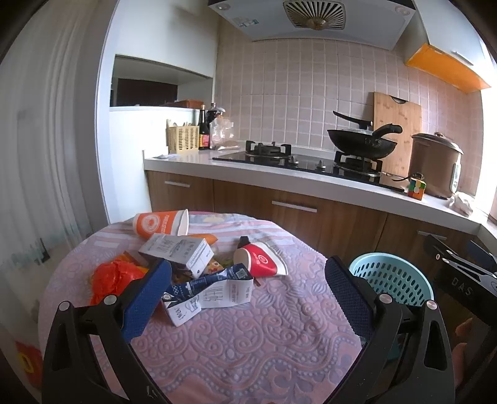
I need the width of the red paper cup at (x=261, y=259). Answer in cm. Something like 8.8 cm.
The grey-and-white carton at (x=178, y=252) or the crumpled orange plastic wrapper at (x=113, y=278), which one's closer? The crumpled orange plastic wrapper is closer to the camera.
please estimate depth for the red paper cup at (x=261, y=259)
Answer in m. 0.312 m.
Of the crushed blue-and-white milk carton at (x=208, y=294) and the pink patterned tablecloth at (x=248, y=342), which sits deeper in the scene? That's the crushed blue-and-white milk carton.
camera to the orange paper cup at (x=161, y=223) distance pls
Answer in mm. About 364 mm from the camera.
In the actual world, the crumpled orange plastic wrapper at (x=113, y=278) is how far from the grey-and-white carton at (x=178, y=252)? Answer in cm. Just about 10.9 cm.
